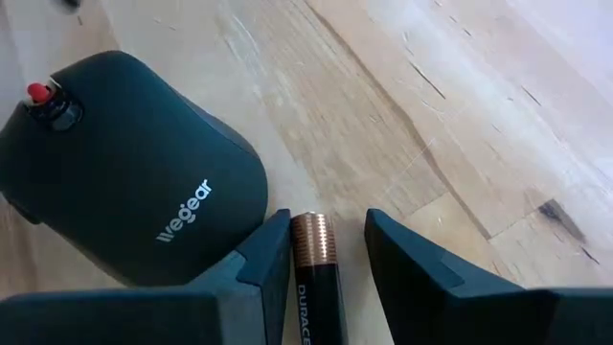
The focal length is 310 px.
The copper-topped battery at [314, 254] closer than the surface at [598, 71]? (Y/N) Y
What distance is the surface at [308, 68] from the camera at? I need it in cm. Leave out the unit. 12.9
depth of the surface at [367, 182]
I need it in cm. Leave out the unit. 11.3
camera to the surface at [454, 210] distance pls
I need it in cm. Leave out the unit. 10.9
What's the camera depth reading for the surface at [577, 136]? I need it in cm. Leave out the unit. 11.6
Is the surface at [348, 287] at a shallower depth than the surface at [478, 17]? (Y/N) Y
